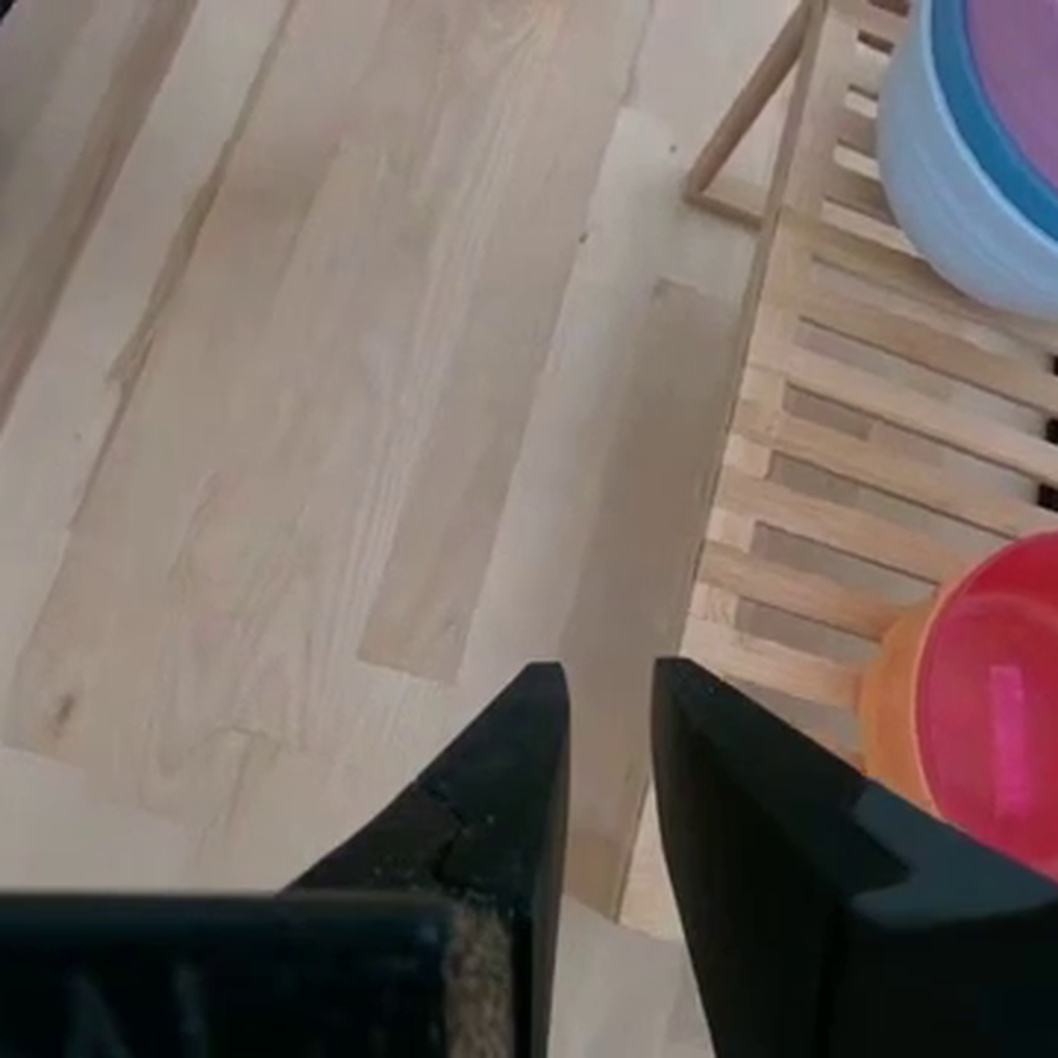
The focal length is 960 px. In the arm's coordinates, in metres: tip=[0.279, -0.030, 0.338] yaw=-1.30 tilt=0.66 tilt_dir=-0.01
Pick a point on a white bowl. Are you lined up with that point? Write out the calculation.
White bowl: pixel (947, 213)
Spot straight below the gripper: (377, 773)
Error right in the image: about 0.158 m
Error up in the image: about 0.169 m
Image right, in the arm's axes = (cos(yaw), sin(yaw)) = (cos(-1.30), sin(-1.30)) = (0.267, -0.964)
Image up, in the arm's axes = (-sin(yaw), cos(yaw)) = (0.964, 0.267)
Move = error right * image right + error up * image up = 0.158 * (0.267, -0.964) + 0.169 * (0.964, 0.267) = (0.205, -0.107) m
Target = tip + move = (0.279, -0.030) + (0.205, -0.107) = (0.484, -0.137) m
Length of the move = sqrt(0.205^2 + (-0.107)^2) = 0.231 m
Lined up (within 0.02 m)? 0.231 >= 0.02, so no
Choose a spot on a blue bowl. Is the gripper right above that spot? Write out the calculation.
Blue bowl: pixel (977, 160)
Spot straight below the gripper: (377, 773)
Error right in the image: about 0.154 m
Error up in the image: about 0.174 m
Image right, in the arm's axes = (cos(yaw), sin(yaw)) = (cos(-1.30), sin(-1.30)) = (0.267, -0.964)
Image up, in the arm's axes = (-sin(yaw), cos(yaw)) = (0.964, 0.267)
Move = error right * image right + error up * image up = 0.154 * (0.267, -0.964) + 0.174 * (0.964, 0.267) = (0.209, -0.102) m
Target = tip + move = (0.279, -0.030) + (0.209, -0.102) = (0.488, -0.132) m
Length of the move = sqrt(0.209^2 + (-0.102)^2) = 0.233 m
Lined up (within 0.02 m)? 0.233 >= 0.02, so no
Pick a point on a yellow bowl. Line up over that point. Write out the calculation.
Yellow bowl: pixel (897, 697)
Spot straight below the gripper: (377, 773)
Error right in the image: about 0.139 m
Error up in the image: about 0.018 m
Image right, in the arm's axes = (cos(yaw), sin(yaw)) = (cos(-1.30), sin(-1.30)) = (0.267, -0.964)
Image up, in the arm's axes = (-sin(yaw), cos(yaw)) = (0.964, 0.267)
Move = error right * image right + error up * image up = 0.139 * (0.267, -0.964) + 0.018 * (0.964, 0.267) = (0.054, -0.129) m
Target = tip + move = (0.279, -0.030) + (0.054, -0.129) = (0.333, -0.159) m
Length of the move = sqrt(0.054^2 + (-0.129)^2) = 0.140 m
Already lined up (within 0.02 m)? 0.140 >= 0.02, so no
